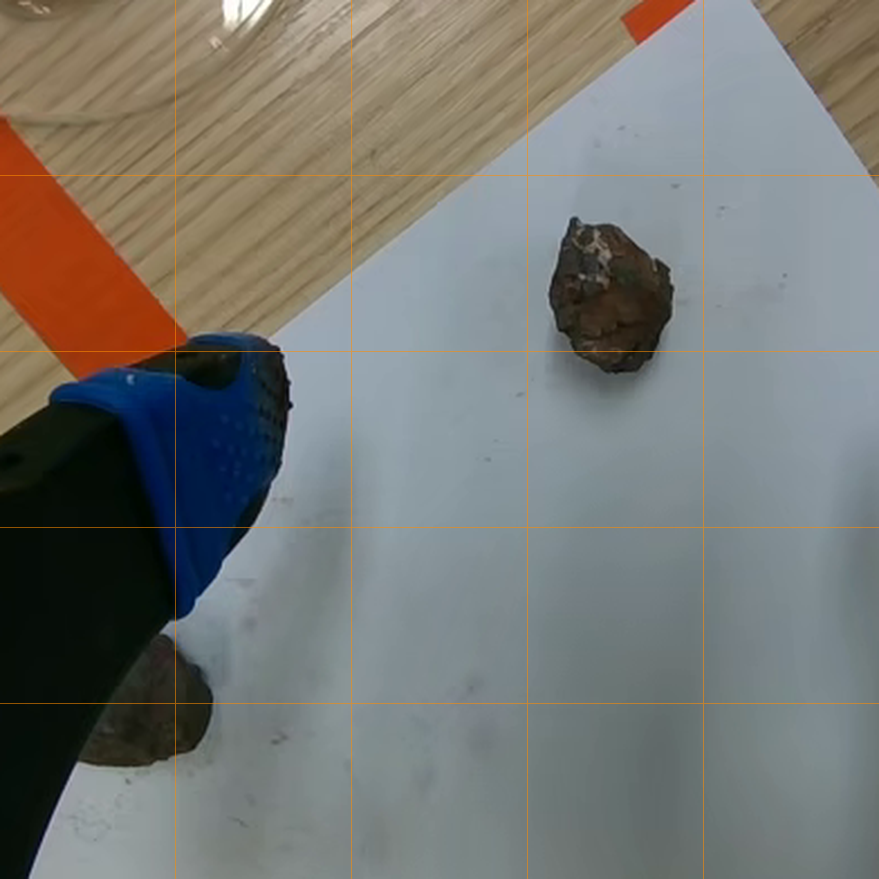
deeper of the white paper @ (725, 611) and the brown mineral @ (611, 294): the white paper
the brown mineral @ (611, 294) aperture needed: 0.021 meters
